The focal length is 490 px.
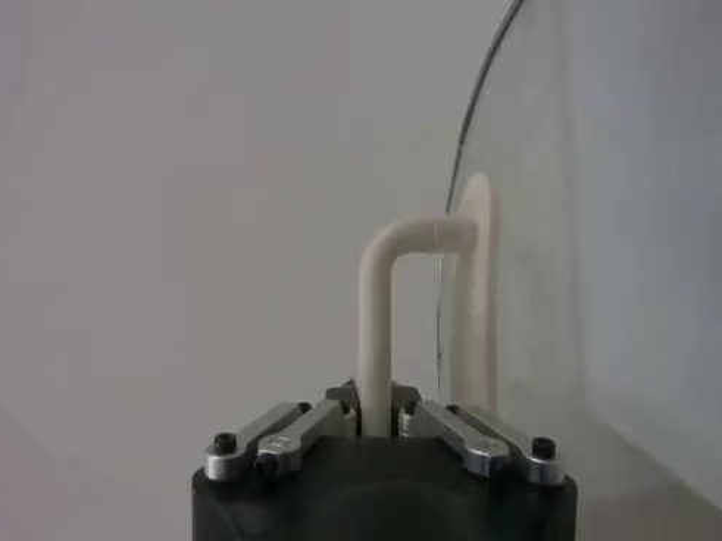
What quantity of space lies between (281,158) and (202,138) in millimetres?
97

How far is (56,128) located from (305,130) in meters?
0.29

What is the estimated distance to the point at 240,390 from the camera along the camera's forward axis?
1.952 ft

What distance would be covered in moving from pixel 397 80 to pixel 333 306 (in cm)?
28.3

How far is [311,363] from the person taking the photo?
59.8 cm

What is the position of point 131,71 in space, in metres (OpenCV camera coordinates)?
(-0.271, -0.235, 0.568)

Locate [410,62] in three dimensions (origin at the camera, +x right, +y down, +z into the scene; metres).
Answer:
(0.059, -0.248, 0.584)

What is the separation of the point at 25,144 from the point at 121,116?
0.387 feet

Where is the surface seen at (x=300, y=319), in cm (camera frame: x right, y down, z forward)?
(-7.4, 6.1, 59.3)

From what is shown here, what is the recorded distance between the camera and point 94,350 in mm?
582

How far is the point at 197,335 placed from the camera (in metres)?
0.59

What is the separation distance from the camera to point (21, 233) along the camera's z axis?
568 millimetres

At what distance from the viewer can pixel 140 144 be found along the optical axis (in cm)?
57.1

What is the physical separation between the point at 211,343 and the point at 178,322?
0.05 meters

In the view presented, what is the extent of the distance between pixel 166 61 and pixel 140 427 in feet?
1.46

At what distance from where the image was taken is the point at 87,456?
590 mm

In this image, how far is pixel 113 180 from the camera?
1.875 feet

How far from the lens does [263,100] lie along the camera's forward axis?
1.893 feet
